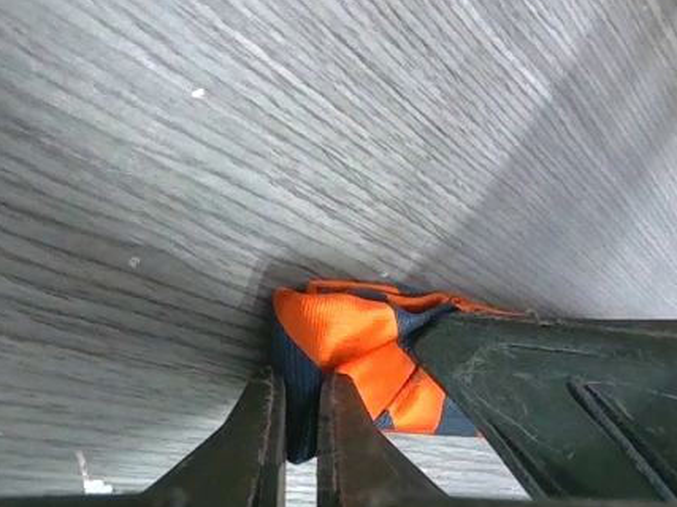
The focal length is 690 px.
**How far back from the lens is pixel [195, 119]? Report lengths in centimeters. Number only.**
11.3

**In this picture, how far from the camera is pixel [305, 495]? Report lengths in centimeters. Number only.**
7.8

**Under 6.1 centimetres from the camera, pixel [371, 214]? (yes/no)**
No.

